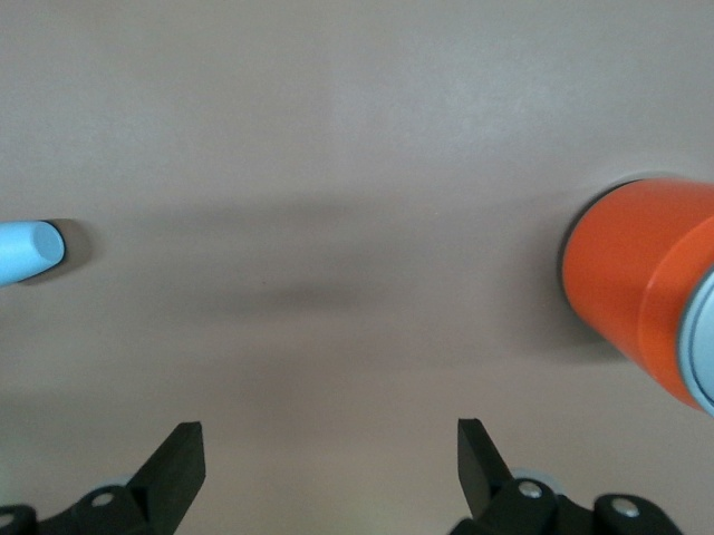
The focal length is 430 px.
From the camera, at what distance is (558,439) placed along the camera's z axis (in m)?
0.551

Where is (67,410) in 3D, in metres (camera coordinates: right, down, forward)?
(-0.416, 0.202, 0.609)

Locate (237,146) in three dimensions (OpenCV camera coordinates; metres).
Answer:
(-0.138, -0.138, 0.484)

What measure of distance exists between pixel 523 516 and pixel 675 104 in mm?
495

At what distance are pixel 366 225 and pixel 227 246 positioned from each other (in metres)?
0.170

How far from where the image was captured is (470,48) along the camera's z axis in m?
0.437

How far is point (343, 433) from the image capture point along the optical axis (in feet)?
1.893

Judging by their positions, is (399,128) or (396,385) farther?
(396,385)

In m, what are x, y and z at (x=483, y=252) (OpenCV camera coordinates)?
(0.142, -0.019, 0.493)

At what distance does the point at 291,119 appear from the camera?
1.547 ft

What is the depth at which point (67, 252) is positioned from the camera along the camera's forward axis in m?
0.540

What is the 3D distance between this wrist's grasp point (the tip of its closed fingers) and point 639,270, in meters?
0.294

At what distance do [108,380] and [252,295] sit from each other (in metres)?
0.250

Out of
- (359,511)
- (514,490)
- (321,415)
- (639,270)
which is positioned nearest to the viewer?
(514,490)

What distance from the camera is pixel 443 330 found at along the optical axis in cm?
52.4

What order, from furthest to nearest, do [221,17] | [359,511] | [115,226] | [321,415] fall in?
[359,511]
[321,415]
[115,226]
[221,17]

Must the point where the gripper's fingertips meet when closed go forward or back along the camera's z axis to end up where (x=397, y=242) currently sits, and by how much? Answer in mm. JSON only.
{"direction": "forward", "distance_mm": 335}

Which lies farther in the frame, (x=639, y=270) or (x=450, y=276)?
(x=450, y=276)

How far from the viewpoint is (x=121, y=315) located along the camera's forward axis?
0.559 meters

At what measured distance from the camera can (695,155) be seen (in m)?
0.446

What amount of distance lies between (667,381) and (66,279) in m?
0.655

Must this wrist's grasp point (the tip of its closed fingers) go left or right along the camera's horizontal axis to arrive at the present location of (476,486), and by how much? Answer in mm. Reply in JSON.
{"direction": "right", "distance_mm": 45}

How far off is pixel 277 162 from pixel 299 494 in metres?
0.460

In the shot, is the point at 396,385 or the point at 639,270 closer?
the point at 639,270

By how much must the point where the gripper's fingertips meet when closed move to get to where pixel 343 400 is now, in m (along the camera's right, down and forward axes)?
(-0.011, 0.112, 0.399)

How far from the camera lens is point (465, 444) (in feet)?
0.463

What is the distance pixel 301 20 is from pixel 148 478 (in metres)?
0.454
